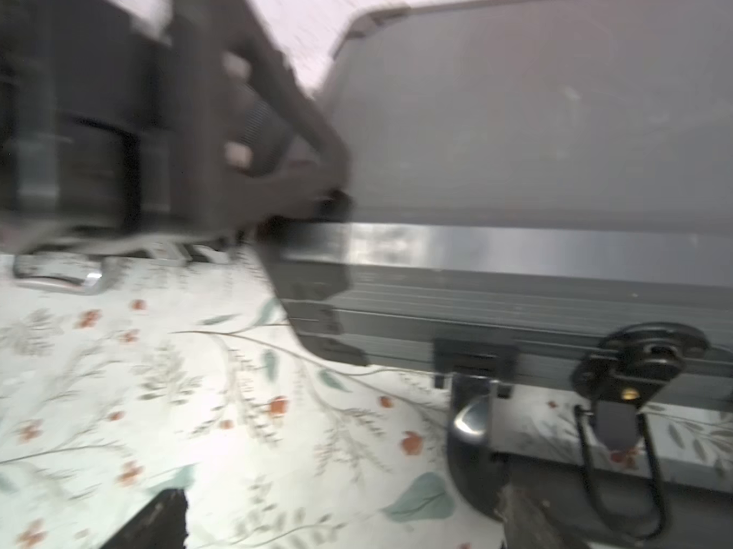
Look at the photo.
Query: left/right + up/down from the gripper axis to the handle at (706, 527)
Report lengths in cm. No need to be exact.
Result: right: 13; down: 4
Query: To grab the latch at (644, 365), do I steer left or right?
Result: right
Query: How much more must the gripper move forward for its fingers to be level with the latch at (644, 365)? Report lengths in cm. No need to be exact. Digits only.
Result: 5
